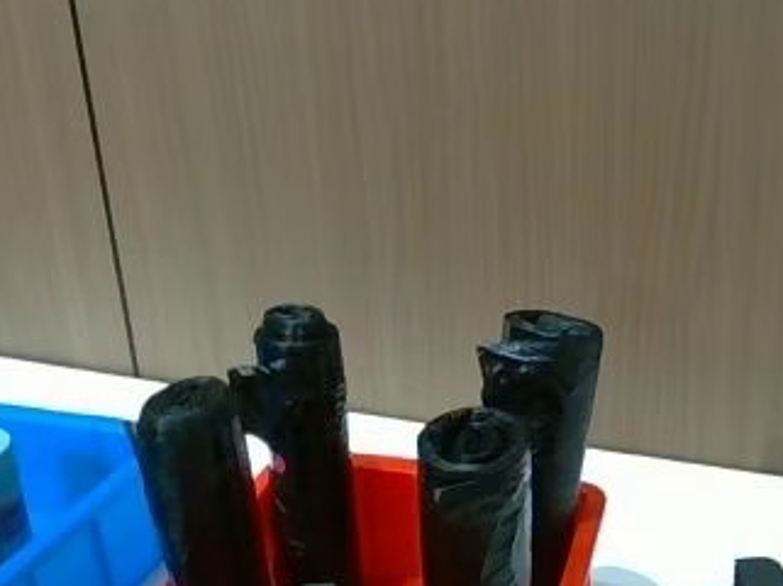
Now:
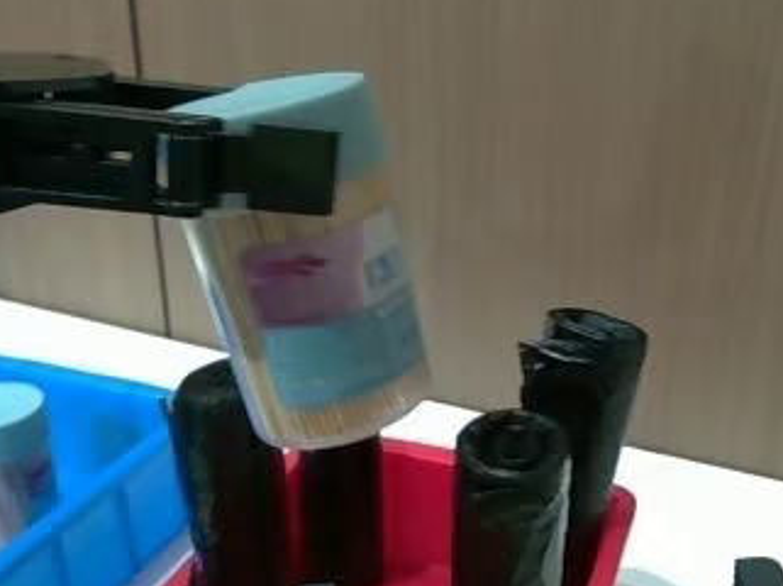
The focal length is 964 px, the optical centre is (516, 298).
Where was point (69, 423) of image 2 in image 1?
[38, 462]
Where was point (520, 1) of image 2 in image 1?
[460, 18]
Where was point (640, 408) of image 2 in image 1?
[602, 404]
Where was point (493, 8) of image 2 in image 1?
[435, 27]
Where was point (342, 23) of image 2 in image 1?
[288, 51]
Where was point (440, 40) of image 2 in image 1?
[385, 61]
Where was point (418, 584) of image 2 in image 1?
out of view
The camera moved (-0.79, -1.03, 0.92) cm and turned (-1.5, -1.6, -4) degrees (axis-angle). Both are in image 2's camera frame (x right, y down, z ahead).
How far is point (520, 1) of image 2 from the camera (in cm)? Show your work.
Same point in image 1: (460, 18)
Lens distortion: small
With the camera's turn undone = (460, 18) rotated by (1.5, 1.6, 4) degrees = (507, -12)
Disparity in x = 507 - 520 = -13 px
Pixels from centre = 507 - 516 = -9 px
Depth = (focal length * move right - pixels from centre * move ahead) / disparity = (964 * (-0.79) - (-9) * 0.92) / (-13) = (-761.56 - (-8.28)) / (-13) = -753.28 / (-13) = 57.9 cm
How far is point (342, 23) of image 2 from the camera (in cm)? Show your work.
Same point in image 1: (288, 51)
Lens distortion: small
With the camera's turn undone = (288, 51) rotated by (1.5, 1.6, 4) degrees = (333, 11)
Disparity in y = 11 - 23 = -12 px
Pixels from centre = 11 - 298 = -287 px
Depth = (focal length * move down - pixels from centre * move ahead) / disparity = (964 * (-1.03) - (-287) * 0.92) / (-12) = (-992.92 - (-264.04)) / (-12) = -728.88 / (-12) = 60.7 cm
